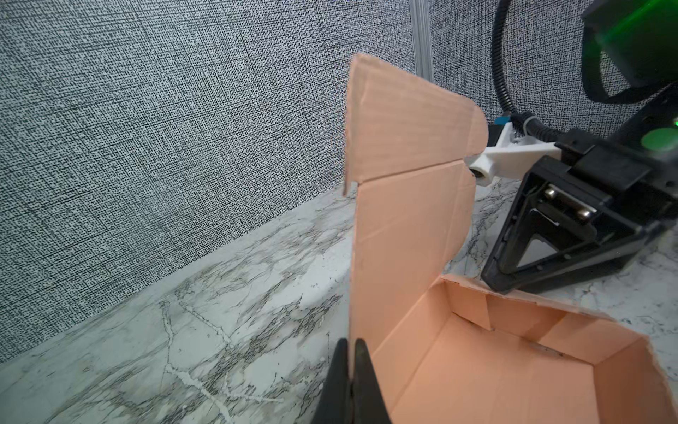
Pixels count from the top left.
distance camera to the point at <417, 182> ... 11 centimeters.
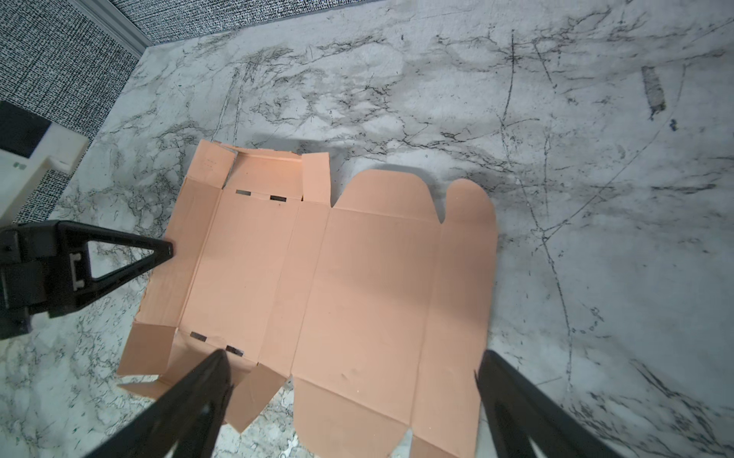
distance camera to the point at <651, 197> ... 17 centimeters.
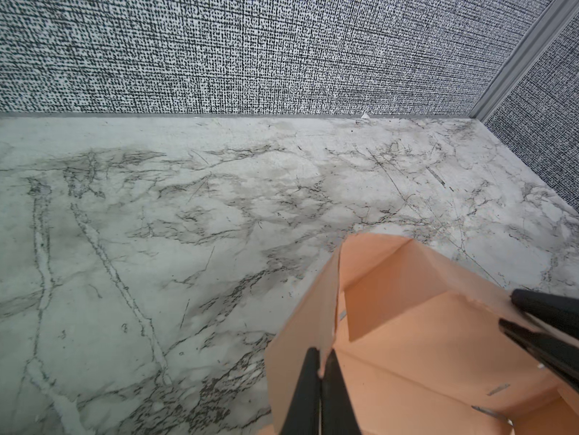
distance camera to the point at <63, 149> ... 27 centimeters.
